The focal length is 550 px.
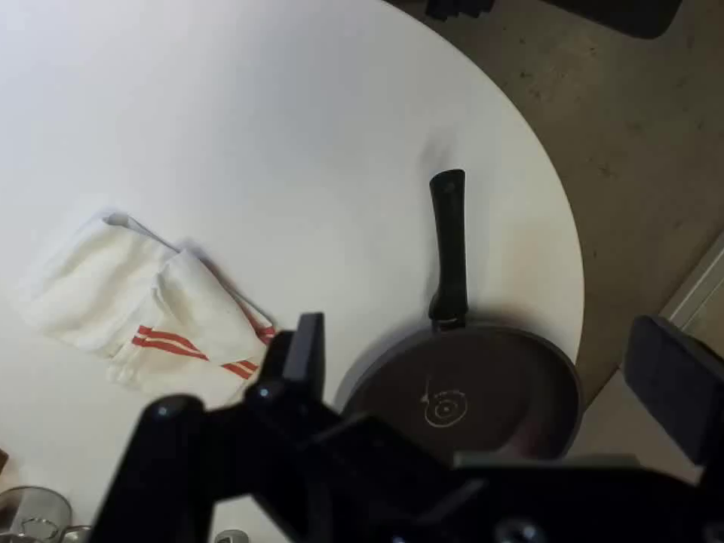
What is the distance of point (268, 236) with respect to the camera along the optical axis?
0.558 m

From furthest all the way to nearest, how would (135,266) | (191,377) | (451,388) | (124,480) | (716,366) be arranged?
(451,388), (191,377), (135,266), (716,366), (124,480)

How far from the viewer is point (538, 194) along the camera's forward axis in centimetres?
58.8

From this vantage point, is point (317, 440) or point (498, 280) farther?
point (498, 280)

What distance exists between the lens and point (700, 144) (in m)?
1.603

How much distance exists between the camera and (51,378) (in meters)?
0.588

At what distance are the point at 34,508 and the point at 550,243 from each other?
0.659 meters

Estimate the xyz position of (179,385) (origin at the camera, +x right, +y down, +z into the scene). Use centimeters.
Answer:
(-20.2, 12.6, 61.3)

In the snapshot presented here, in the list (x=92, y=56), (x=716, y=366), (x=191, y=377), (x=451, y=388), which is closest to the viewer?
(x=716, y=366)

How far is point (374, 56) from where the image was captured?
0.500 metres

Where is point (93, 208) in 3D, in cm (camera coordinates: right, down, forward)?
(-24.9, -5.8, 51.7)

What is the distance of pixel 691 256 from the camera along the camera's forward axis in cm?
176.7

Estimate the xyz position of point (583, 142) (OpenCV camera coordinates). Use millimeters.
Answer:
(617, -359, 1536)

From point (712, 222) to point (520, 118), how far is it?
4.949ft

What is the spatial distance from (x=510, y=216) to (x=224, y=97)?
0.314 m

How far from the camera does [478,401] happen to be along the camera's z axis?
70.1 centimetres

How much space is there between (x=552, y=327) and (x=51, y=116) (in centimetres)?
57.1

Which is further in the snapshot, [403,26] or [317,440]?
[403,26]

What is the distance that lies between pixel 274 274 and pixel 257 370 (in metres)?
0.115

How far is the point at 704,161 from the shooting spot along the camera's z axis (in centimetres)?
162.9

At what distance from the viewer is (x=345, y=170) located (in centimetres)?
54.2

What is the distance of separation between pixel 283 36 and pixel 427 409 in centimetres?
45.7
